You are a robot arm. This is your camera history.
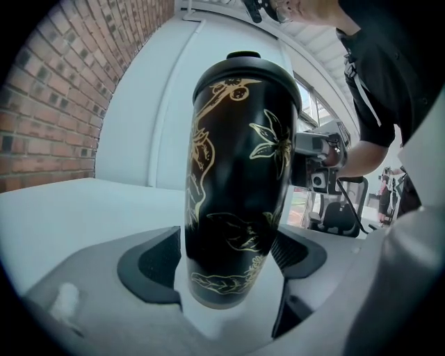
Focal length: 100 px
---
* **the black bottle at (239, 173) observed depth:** 2.6 inches
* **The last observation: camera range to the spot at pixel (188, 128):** 20.4 inches
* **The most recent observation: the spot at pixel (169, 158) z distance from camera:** 19.9 inches
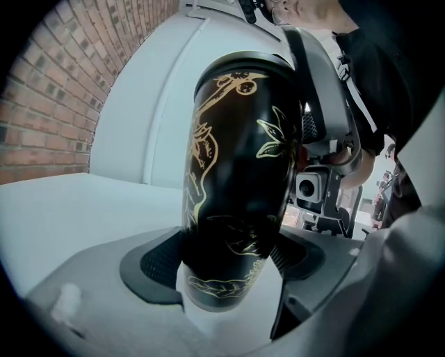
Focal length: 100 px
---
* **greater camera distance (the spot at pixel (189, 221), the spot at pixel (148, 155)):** the spot at pixel (148, 155)
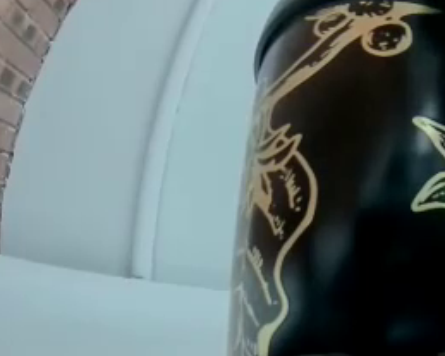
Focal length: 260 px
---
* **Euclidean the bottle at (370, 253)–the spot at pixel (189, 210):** 21.0 inches
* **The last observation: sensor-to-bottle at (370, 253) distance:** 2.1 inches
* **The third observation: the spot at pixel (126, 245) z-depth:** 22.3 inches
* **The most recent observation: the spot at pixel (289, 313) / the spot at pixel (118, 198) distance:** 22.8 inches
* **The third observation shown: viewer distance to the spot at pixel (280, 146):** 2.9 inches
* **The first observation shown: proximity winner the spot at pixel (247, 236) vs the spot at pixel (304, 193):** the spot at pixel (247, 236)
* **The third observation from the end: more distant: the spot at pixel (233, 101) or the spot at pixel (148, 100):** the spot at pixel (148, 100)
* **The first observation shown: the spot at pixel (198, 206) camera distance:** 3.0 inches
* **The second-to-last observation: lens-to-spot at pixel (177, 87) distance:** 18.0 inches
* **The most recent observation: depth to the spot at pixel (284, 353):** 2.3 inches
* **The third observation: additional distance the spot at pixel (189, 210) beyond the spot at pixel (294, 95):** 19.5 inches
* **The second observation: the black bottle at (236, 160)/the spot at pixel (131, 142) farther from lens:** the spot at pixel (131, 142)
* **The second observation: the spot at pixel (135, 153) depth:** 17.1 inches
